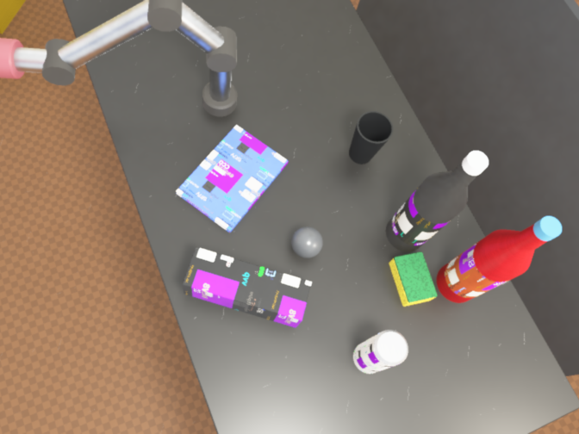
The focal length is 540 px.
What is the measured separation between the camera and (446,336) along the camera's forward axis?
0.984 m

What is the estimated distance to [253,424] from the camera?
34.73 inches

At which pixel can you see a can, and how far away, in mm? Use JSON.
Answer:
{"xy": [381, 351], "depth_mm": 821}

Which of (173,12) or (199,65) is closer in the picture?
(173,12)

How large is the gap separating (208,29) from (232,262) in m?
0.387

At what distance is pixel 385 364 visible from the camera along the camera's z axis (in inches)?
32.45

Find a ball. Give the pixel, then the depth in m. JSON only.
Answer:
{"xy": [307, 242], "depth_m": 0.953}

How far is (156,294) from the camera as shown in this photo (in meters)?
1.722

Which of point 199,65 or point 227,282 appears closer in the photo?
point 227,282

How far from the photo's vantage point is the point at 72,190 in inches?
71.20

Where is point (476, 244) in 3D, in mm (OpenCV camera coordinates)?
(301, 45, 890)

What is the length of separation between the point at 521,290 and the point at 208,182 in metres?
0.902

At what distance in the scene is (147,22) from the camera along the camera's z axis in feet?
2.745

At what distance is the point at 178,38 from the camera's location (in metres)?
1.141

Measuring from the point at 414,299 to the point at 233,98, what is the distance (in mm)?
513

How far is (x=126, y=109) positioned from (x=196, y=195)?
23.6 cm

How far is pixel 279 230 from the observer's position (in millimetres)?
1013

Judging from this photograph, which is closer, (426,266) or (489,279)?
(489,279)

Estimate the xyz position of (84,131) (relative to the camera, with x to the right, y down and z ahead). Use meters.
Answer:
(-0.729, -0.305, 1.896)

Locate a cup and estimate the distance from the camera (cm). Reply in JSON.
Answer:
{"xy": [373, 131], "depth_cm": 106.1}

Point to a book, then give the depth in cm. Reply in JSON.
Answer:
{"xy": [232, 178], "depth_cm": 102.7}
